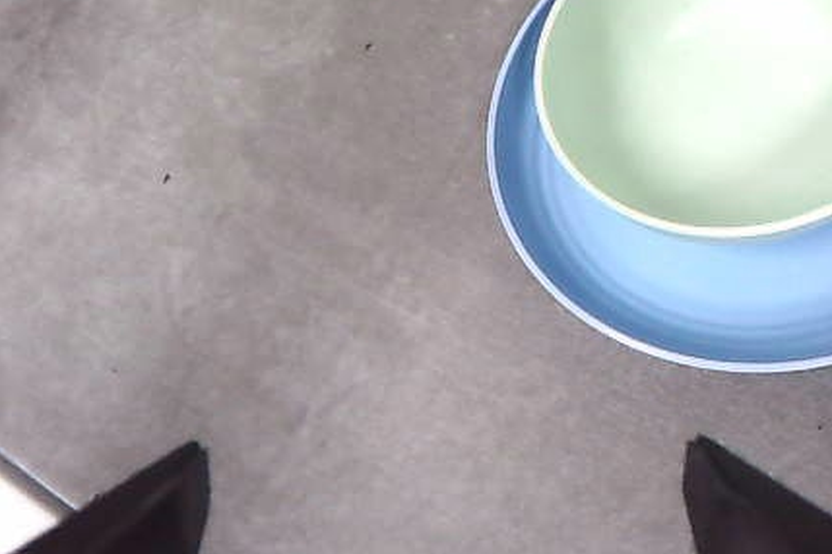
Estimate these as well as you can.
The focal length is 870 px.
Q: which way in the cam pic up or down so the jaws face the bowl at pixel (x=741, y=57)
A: Up
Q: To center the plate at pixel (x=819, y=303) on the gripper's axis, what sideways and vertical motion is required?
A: 13.4 centimeters to the right and 5.7 centimeters down
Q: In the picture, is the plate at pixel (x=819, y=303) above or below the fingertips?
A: Above
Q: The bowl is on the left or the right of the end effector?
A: Right
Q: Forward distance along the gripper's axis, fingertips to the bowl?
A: Approx. 26.4 centimeters
